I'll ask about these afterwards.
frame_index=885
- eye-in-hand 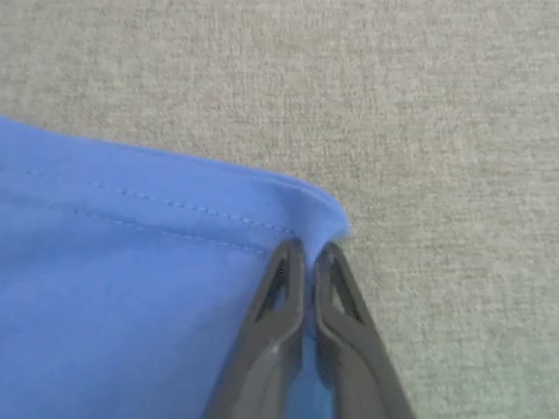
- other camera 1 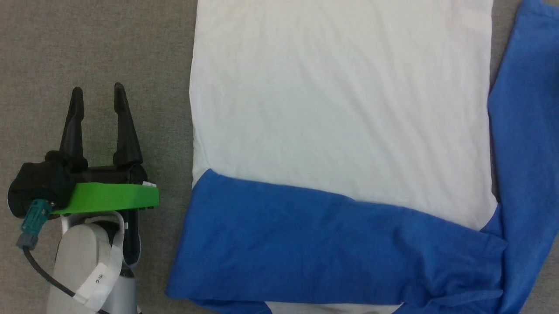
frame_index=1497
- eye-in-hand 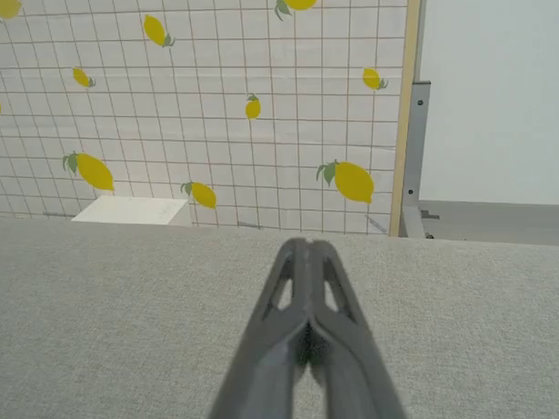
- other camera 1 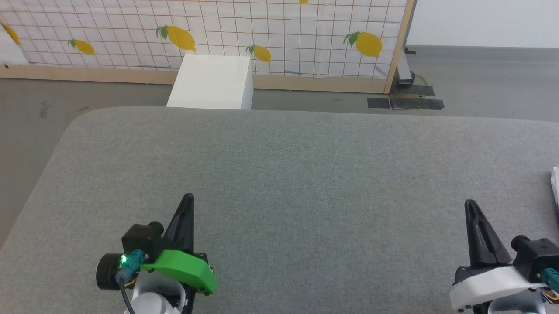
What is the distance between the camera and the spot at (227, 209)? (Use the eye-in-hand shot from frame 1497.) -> Around 40.6 inches.
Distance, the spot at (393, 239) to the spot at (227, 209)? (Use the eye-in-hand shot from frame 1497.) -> Around 25.2 inches, point to point.
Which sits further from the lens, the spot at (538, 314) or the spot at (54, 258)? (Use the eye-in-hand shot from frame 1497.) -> Probably the spot at (54, 258).
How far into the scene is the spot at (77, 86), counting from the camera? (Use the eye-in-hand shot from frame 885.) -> 4.6 inches from the camera.
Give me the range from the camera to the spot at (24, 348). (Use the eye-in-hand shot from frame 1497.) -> I'd estimate 12.2 inches.
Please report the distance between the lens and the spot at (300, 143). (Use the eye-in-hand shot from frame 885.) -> The depth is 4.3 inches.
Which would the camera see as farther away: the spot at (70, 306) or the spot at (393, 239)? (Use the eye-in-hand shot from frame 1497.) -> Farther: the spot at (393, 239)
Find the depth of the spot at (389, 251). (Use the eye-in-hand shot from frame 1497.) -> Roughly 16.2 inches.
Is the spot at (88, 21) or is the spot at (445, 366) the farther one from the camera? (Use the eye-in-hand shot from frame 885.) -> The spot at (88, 21) is more distant.
